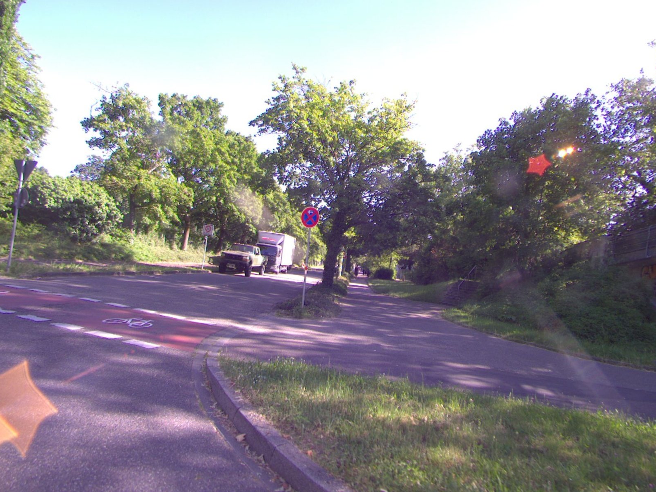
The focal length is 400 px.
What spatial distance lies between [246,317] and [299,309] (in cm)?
155

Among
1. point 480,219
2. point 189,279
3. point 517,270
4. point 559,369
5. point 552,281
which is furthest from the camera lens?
point 480,219

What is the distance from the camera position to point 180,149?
2605cm

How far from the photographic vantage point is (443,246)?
33.3 metres

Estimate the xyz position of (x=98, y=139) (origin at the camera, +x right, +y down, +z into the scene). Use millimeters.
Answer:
(-14405, -6444, 26116)

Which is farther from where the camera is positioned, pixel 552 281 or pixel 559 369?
pixel 552 281

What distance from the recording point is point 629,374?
27.4ft

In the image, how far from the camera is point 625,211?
2621 cm

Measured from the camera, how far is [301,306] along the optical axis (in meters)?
11.3

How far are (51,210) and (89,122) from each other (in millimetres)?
7042

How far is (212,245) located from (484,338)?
35196mm

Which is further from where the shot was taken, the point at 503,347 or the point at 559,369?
the point at 503,347

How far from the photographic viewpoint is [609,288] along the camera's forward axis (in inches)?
597

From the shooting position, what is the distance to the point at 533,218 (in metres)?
20.9

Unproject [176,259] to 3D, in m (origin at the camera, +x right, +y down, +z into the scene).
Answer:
(-11.04, 0.94, 29.94)

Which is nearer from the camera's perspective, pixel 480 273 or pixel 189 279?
pixel 189 279

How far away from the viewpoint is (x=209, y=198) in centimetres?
2951

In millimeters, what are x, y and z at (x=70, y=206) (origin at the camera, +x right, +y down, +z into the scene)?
(-12679, -1880, 20493)

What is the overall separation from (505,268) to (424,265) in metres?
14.5

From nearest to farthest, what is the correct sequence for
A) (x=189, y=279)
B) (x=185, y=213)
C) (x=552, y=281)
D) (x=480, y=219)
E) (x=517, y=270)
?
(x=552, y=281), (x=189, y=279), (x=517, y=270), (x=480, y=219), (x=185, y=213)

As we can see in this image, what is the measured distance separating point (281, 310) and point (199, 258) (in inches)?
969

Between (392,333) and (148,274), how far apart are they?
12.8 m

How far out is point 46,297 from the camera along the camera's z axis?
8.95 meters
